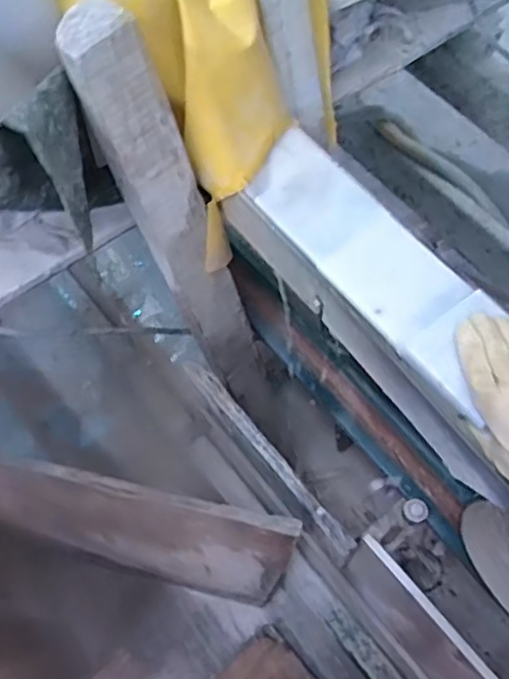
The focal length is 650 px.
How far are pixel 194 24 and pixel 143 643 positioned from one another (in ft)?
3.33

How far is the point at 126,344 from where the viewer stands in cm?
125.1

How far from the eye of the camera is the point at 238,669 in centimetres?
113.6

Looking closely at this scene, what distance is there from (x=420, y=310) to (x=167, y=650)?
855 millimetres

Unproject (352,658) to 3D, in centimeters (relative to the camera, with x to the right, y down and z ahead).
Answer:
(15.7, 51.3, 102.6)

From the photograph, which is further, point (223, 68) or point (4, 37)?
point (223, 68)

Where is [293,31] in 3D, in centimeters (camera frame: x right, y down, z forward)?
(4.1, -32.5, 71.6)

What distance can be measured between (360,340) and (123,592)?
30.25 inches

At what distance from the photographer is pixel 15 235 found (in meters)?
0.72

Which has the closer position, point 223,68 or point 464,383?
point 464,383

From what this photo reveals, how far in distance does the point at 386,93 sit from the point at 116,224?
53.08 inches

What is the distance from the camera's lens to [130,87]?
0.58 meters

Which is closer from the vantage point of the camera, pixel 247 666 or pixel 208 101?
pixel 208 101

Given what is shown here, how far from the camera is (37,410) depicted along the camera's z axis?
135.4 centimetres

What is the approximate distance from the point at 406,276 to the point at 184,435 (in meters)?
0.63

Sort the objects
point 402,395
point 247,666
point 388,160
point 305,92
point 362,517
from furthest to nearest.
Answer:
point 388,160 → point 362,517 → point 247,666 → point 305,92 → point 402,395

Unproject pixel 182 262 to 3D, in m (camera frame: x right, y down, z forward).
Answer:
(-0.081, -0.085, 0.732)

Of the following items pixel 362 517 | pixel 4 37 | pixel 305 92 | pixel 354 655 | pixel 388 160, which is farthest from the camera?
pixel 388 160

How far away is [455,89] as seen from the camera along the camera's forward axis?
1275 millimetres

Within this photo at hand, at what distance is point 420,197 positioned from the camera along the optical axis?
151.2 cm

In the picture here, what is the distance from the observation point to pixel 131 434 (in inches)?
52.72

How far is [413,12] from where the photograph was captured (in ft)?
2.95

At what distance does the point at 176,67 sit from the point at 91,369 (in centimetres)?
91.5
